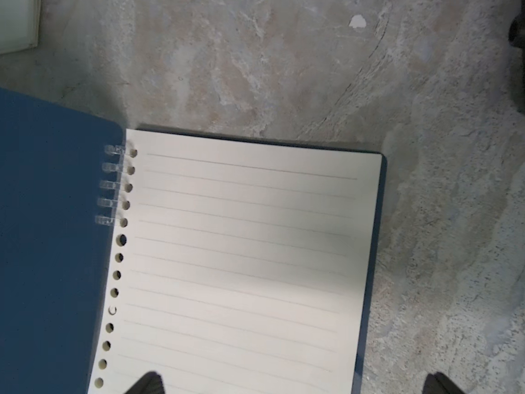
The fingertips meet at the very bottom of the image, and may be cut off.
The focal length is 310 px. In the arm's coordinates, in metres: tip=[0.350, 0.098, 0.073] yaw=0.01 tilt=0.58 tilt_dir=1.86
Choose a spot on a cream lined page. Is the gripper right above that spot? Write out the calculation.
Cream lined page: pixel (243, 268)
Going straight down, the gripper lands at: (312, 329)
Gap right in the picture: about -0.039 m
Gap up in the picture: about 0.030 m
Picture right, in the arm's axes = (cos(yaw), sin(yaw)) = (cos(0.01), sin(0.01)) = (1.000, 0.010)
Picture up, in the arm's axes = (-sin(yaw), cos(yaw)) = (-0.010, 1.000)
Move = gap right * picture right + gap up * picture up = -0.039 * (1.000, 0.010) + 0.030 * (-0.010, 1.000) = (-0.039, 0.030) m
Goal = tip + move = (0.350, 0.098) + (-0.039, 0.030) = (0.311, 0.128) m
Length of the move = sqrt((-0.039)^2 + 0.030^2) = 0.049 m
Lined up (within 0.02 m)? 0.049 >= 0.02, so no
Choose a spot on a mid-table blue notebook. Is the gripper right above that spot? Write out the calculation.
Mid-table blue notebook: pixel (15, 309)
Going straight down, the gripper lands at: (312, 329)
Gap right in the picture: about -0.127 m
Gap up in the picture: about 0.014 m
Picture right, in the arm's axes = (cos(yaw), sin(yaw)) = (cos(0.01), sin(0.01)) = (1.000, 0.010)
Picture up, in the arm's axes = (-sin(yaw), cos(yaw)) = (-0.010, 1.000)
Move = gap right * picture right + gap up * picture up = -0.127 * (1.000, 0.010) + 0.014 * (-0.010, 1.000) = (-0.127, 0.013) m
Goal = tip + move = (0.350, 0.098) + (-0.127, 0.013) = (0.223, 0.111) m
Length of the move = sqrt((-0.127)^2 + 0.013^2) = 0.128 m
Lined up (within 0.02 m)? 0.128 >= 0.02, so no
